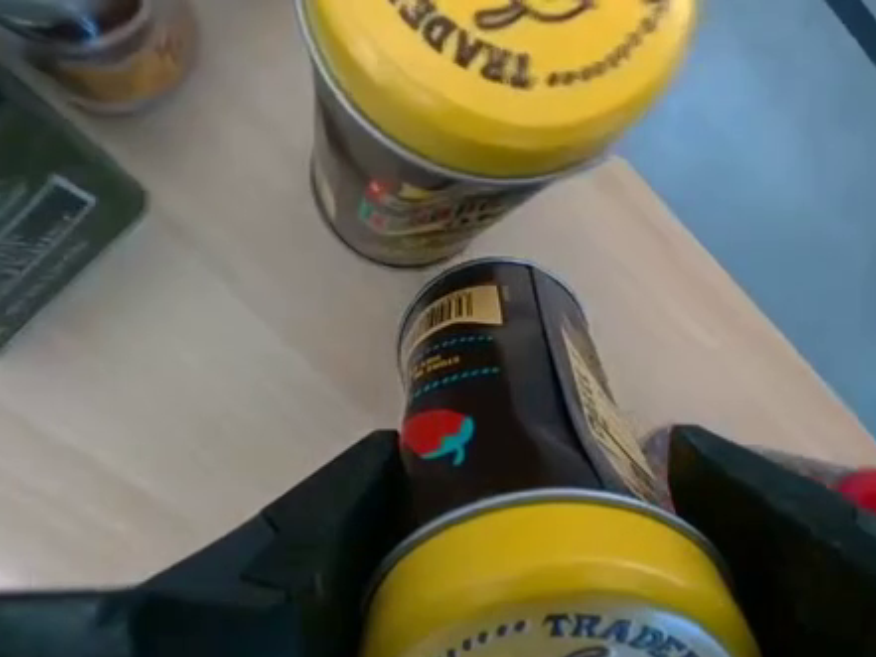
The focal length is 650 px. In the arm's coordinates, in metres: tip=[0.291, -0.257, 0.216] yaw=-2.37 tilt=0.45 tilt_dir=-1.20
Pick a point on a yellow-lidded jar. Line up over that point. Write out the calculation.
Yellow-lidded jar: at (517, 499)
Spot straight below the gripper: (538, 467)
Error right in the picture ≈ -0.013 m
Error up in the picture ≈ 0.001 m
Picture right, in the arm's axes = (cos(yaw), sin(yaw)) = (cos(-2.37), sin(-2.37)) = (-0.717, -0.697)
Picture up, in the arm's axes = (-sin(yaw), cos(yaw)) = (0.697, -0.717)
Move = error right × picture right + error up × picture up = -0.013 × (-0.717, -0.697) + 0.001 × (0.697, -0.717) = (0.010, 0.008) m
Target = tip + move = (0.291, -0.257) + (0.010, 0.008) = (0.301, -0.249) m
Length of the move = √(0.010² + 0.008²) = 0.013 m
Already lined up (within 0.02 m)? 0.013 < 0.02, so yes
